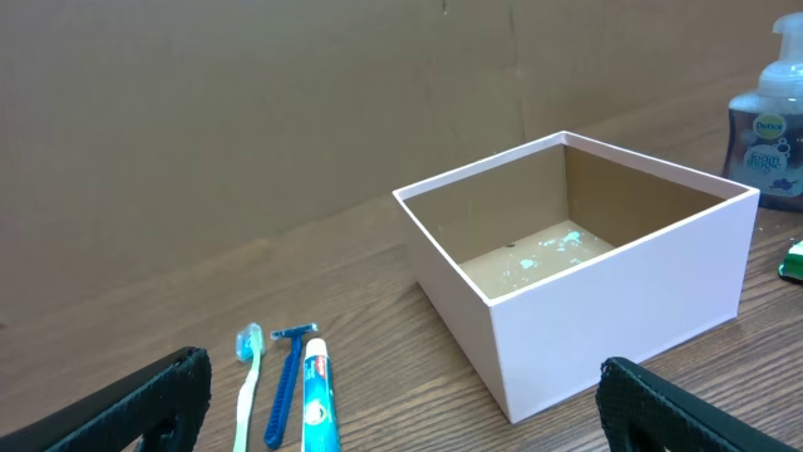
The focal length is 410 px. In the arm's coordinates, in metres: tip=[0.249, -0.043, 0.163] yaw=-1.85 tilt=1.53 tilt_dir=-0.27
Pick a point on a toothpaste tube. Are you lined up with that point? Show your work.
Toothpaste tube: pixel (319, 374)
Spot straight below the gripper: below the picture
Error right in the picture ~ -0.103 m
Error up in the picture ~ 0.153 m
Picture right, in the arm's axes = (cos(yaw), sin(yaw)) = (cos(-1.85), sin(-1.85)) = (-0.276, -0.961)
Picture up, in the arm's axes = (-sin(yaw), cos(yaw)) = (0.961, -0.276)
Move = error right * picture right + error up * picture up = -0.103 * (-0.276, -0.961) + 0.153 * (0.961, -0.276) = (0.175, 0.057) m
Target = tip + move = (0.249, -0.043) + (0.175, 0.057) = (0.424, 0.014) m
Distance to move = sqrt(0.175**2 + 0.057**2) = 0.184 m
Lined up (within 0.02 m)? 0.184 >= 0.02, so no
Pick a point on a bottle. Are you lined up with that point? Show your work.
Bottle: pixel (765, 146)
Spot straight below the gripper: below the picture
Error right in the picture ~ 0.313 m
Error up in the picture ~ 0.293 m
Picture right, in the arm's axes = (cos(yaw), sin(yaw)) = (cos(-1.85), sin(-1.85)) = (-0.276, -0.961)
Picture up, in the arm's axes = (-sin(yaw), cos(yaw)) = (0.961, -0.276)
Move = error right * picture right + error up * picture up = 0.313 * (-0.276, -0.961) + 0.293 * (0.961, -0.276) = (0.195, -0.382) m
Target = tip + move = (0.249, -0.043) + (0.195, -0.382) = (0.444, -0.425) m
Distance to move = sqrt(0.195**2 + (-0.382)**2) = 0.429 m
Lined up (within 0.02 m)? 0.429 >= 0.02, so no
